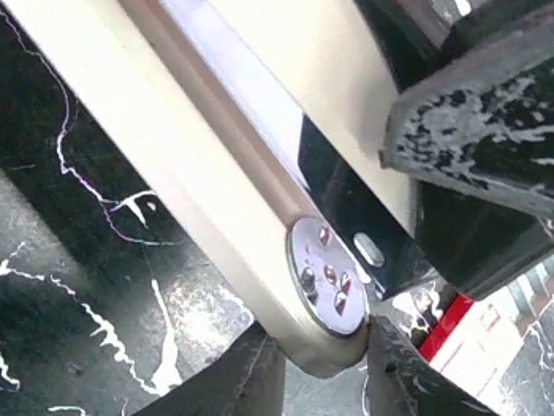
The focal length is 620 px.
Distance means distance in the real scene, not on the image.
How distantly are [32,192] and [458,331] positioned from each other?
16.3 centimetres

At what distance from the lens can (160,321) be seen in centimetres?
18.6

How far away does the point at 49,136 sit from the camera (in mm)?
168

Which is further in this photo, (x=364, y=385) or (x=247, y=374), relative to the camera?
(x=364, y=385)

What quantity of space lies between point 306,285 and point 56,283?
8.0 centimetres

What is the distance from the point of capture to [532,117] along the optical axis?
0.086 metres

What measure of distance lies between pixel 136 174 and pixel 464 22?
103 mm

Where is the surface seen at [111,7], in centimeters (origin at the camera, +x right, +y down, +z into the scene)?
(-2.8, -3.4, 11.0)

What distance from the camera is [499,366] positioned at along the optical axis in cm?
25.3

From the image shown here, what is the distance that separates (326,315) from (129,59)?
2.45 inches

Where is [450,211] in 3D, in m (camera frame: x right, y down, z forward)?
(0.031, 0.001, 0.108)

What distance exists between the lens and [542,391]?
0.290m

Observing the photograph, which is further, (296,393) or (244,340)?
(296,393)

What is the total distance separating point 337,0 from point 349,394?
16.7 centimetres

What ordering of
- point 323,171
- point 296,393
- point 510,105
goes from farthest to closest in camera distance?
point 296,393, point 323,171, point 510,105

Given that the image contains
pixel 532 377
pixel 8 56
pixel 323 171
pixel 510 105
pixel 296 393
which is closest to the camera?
pixel 510 105

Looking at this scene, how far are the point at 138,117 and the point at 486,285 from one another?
7.0cm

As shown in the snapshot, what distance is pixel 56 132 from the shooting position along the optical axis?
0.169 metres

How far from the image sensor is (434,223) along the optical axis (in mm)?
110

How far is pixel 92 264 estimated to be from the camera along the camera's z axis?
17.5cm

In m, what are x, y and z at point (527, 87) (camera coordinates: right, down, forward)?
(0.035, -0.017, 0.084)

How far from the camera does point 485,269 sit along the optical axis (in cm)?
11.1

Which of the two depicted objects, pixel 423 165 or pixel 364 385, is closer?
pixel 423 165
